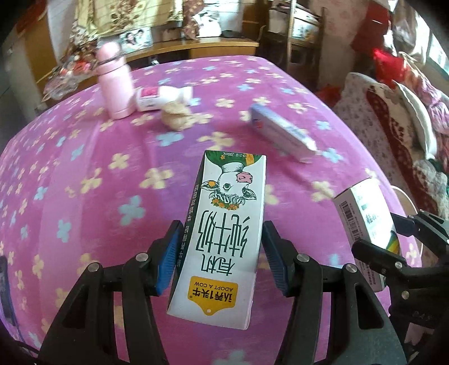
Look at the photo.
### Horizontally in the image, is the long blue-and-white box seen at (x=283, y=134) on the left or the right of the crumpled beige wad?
right

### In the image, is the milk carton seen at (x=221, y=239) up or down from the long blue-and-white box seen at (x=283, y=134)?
down

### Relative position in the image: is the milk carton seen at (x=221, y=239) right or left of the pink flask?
right

